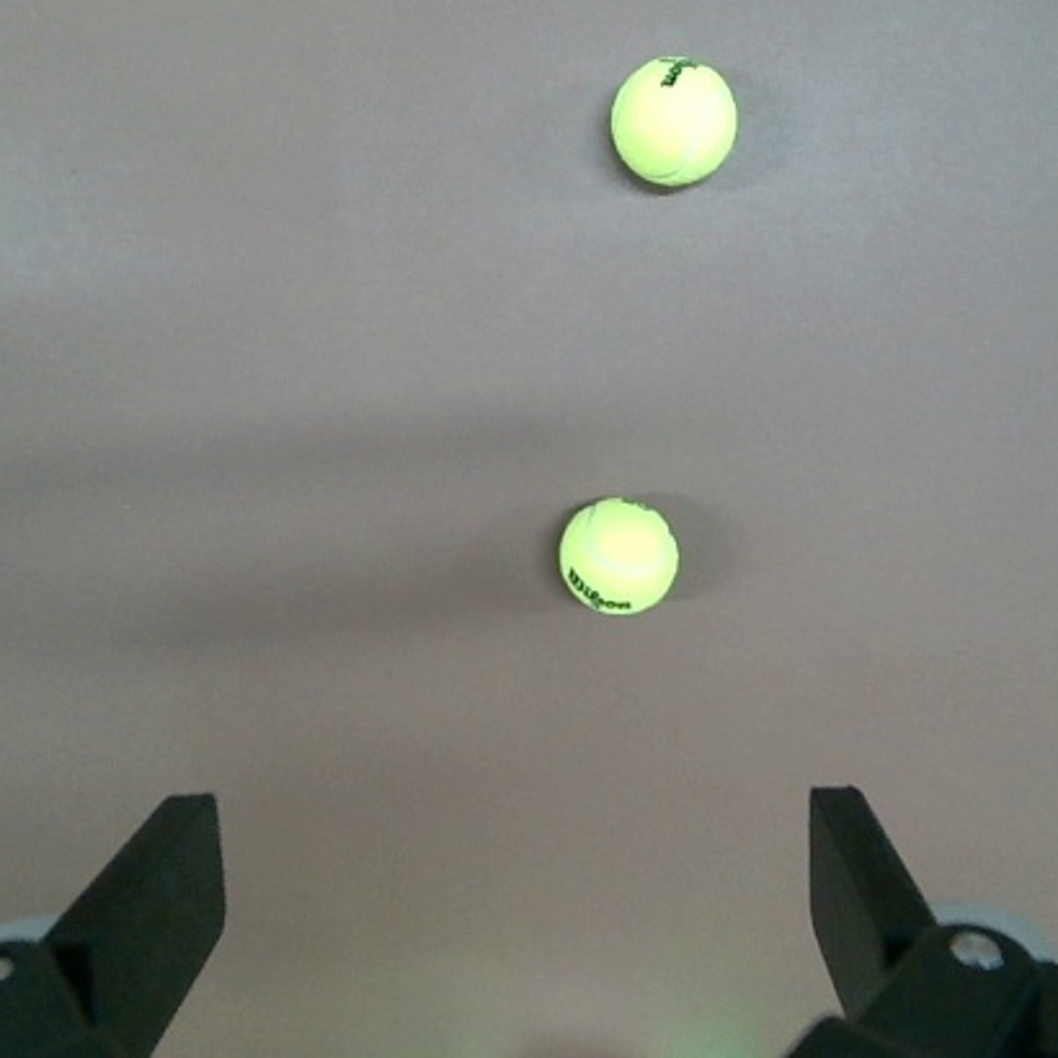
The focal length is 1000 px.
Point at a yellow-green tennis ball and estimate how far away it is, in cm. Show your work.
Location: (618, 553)
Endpoints: (561, 556), (677, 556)
Apparent size = 677 − 561 = 116 px
Physical size ≈ 6.7 cm
Distance from the camera = focal length × physical size / apparent size = 1000 × 6.7 / 116 = 57.8 cm
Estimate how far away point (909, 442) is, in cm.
60.6
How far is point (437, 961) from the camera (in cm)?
68.0
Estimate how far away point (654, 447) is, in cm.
61.1
